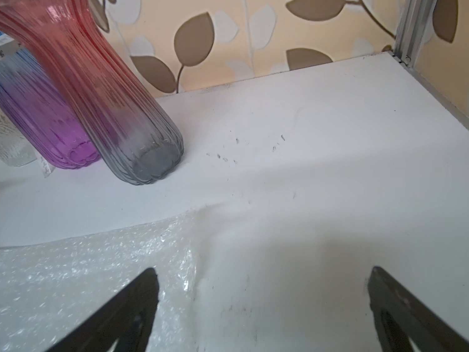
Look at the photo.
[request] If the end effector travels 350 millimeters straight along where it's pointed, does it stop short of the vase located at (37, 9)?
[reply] no
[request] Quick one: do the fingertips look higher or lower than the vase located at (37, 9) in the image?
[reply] lower
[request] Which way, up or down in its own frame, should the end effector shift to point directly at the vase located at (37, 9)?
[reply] up
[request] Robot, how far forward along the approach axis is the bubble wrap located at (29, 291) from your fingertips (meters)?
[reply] 0.077 meters
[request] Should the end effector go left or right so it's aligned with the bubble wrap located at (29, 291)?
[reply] left
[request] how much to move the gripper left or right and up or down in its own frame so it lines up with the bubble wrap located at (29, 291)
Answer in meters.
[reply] 0.243 meters to the left, 0.126 meters down
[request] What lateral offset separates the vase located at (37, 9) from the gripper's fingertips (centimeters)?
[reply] 19.3 centimeters to the left
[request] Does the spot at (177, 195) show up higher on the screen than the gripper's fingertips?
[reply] yes
